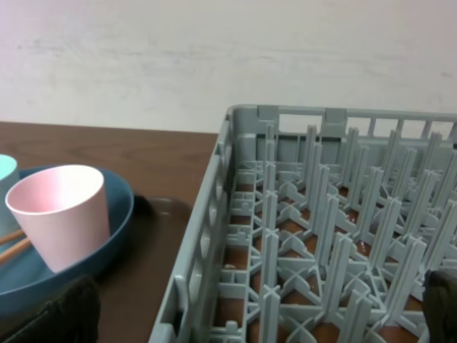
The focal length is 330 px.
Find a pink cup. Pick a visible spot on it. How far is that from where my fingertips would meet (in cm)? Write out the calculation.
Where the fingertips would meet: at (253, 303), depth ≈ 9.5 cm
Pink cup: at (72, 223), depth ≈ 26.6 cm
Forward = object depth − fingertip depth = 26.6 − 9.5 = 17.1 cm
Right of the fingertips ≈ -14.7 cm
Down from the fingertips ≈ -0.1 cm
Straight-line distance = √(forward² + right² + down²) = √(17.1² + (-14.7)² + (-0.1)²) = 22.6 cm
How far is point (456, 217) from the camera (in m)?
0.288
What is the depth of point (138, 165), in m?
0.502
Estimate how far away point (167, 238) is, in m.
0.362
